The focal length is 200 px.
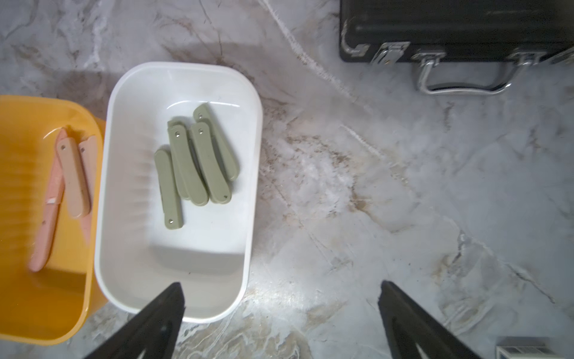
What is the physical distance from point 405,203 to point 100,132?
0.36m

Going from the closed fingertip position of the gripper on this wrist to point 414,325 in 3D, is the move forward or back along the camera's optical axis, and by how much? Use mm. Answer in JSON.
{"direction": "back", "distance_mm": 24}

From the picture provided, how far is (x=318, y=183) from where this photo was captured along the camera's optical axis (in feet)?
0.86

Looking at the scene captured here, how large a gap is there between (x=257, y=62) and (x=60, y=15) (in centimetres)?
29.0

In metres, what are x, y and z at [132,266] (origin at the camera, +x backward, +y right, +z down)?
(-0.250, -0.187, 0.102)

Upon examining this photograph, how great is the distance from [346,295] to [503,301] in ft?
0.64

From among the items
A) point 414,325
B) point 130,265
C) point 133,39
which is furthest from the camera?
point 133,39

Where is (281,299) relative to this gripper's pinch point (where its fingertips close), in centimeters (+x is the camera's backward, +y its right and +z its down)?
(-17.0, -0.2, 9.7)

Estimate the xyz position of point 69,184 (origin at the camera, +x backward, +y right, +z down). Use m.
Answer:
(-0.252, -0.268, 0.007)

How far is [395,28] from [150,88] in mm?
275

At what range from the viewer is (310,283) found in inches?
10.37

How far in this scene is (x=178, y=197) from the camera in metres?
0.27

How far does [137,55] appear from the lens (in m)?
0.28

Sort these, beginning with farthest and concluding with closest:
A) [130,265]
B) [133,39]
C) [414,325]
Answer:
[133,39]
[130,265]
[414,325]

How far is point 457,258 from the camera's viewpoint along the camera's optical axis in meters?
0.25

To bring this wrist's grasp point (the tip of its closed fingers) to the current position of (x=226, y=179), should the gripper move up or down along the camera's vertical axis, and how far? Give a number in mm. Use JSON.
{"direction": "up", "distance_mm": 49}

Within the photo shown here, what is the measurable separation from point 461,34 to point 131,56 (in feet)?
1.29

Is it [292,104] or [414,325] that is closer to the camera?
[414,325]

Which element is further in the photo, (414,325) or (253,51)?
(253,51)

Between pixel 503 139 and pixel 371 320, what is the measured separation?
0.27 m

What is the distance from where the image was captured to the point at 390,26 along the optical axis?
197 mm

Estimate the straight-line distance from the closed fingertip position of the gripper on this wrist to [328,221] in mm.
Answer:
178

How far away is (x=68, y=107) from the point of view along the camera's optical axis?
0.726 feet

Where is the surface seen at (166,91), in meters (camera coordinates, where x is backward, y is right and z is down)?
(-0.258, -0.149, -0.104)

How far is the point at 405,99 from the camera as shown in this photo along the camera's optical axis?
258 mm

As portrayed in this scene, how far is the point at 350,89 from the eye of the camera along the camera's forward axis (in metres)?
0.26
